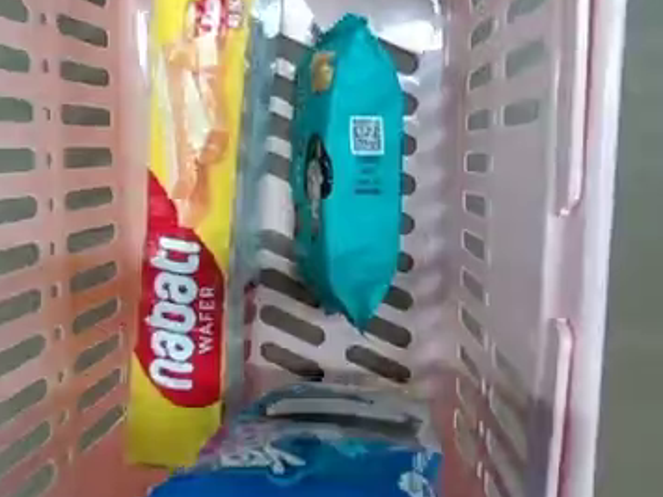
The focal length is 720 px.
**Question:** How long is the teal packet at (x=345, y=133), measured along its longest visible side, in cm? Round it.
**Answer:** 12

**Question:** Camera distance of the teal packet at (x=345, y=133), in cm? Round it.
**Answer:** 28

